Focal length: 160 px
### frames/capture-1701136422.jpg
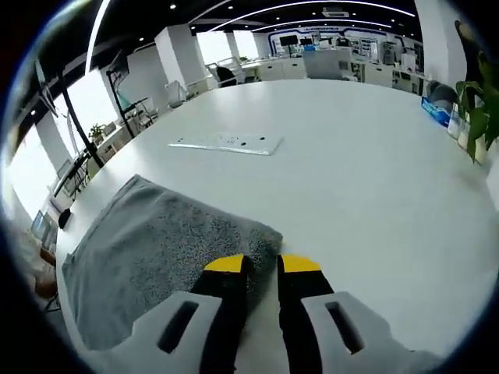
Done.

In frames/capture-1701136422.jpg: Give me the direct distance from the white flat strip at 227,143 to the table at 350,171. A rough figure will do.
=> 21 centimeters
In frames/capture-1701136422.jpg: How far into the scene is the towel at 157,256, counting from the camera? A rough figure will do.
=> 14 centimeters
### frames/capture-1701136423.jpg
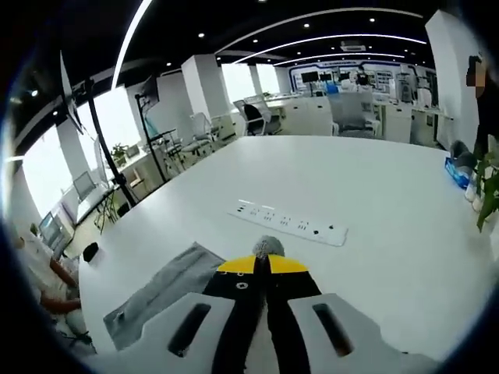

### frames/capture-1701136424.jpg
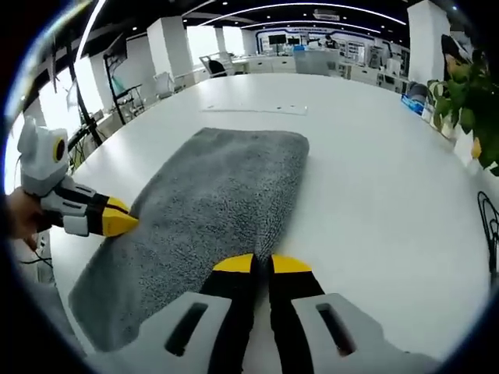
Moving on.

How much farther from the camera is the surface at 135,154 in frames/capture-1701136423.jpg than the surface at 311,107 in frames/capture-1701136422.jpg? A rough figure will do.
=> 192 centimeters
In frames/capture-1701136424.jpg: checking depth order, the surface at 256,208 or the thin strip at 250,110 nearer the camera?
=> the surface at 256,208
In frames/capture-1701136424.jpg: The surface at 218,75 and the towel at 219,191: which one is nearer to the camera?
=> the towel at 219,191
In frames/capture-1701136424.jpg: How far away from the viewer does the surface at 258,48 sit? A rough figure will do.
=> 500 centimeters
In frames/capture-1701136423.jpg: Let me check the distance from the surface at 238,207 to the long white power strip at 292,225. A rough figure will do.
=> 16 centimeters
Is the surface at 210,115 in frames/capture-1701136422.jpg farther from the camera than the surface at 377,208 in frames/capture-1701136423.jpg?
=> yes
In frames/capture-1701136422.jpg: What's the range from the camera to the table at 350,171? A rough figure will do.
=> 18 centimeters
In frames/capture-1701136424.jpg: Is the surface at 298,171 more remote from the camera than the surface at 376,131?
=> no
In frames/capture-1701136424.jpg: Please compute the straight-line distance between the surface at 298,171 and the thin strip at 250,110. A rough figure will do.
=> 25 centimeters
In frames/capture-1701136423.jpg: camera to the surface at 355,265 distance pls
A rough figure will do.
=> 21 centimeters
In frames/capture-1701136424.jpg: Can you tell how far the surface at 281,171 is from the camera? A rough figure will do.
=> 17 centimeters
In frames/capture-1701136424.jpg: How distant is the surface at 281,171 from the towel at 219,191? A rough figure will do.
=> 6 centimeters
